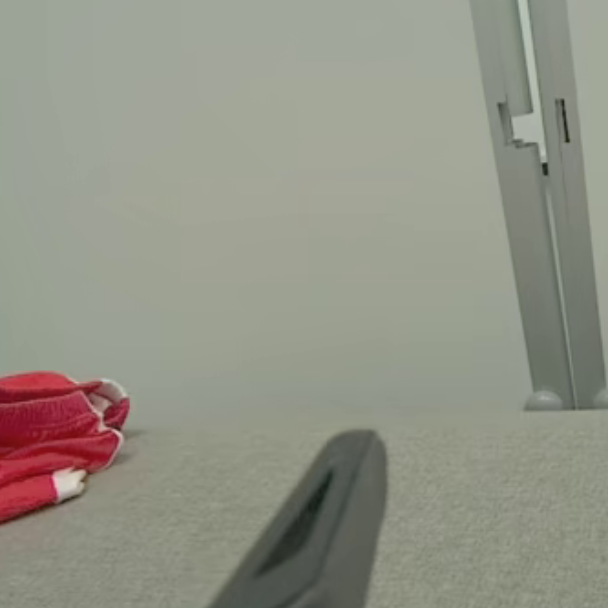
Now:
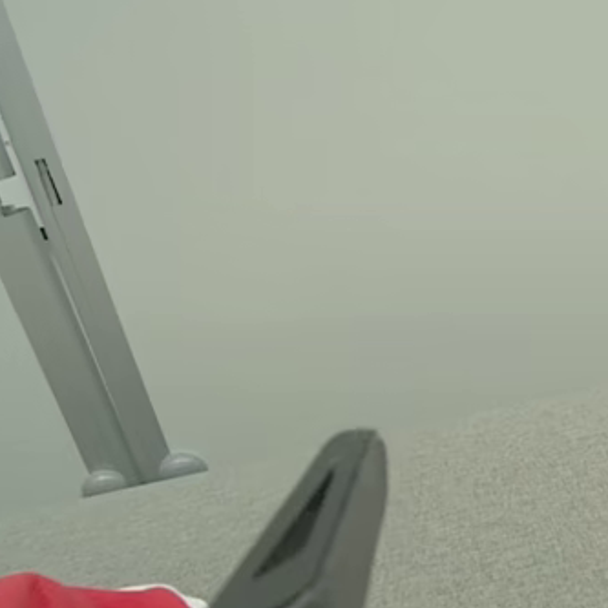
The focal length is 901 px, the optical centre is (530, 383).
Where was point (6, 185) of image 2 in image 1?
[523, 121]
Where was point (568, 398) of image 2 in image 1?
out of view
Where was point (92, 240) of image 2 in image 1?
[586, 178]
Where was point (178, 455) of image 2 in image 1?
out of view
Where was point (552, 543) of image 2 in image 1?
out of view
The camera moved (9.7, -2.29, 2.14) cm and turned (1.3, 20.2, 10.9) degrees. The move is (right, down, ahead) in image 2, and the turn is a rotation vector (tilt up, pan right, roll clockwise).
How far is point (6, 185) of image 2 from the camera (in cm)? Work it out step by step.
In image 1: (523, 121)
Lens distortion: too large to triangulate
Depth by eye ≈ 67.3 cm
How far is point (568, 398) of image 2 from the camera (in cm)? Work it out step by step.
In image 1: out of view, so can't triangulate
Depth by eye ≈ 48.0 cm
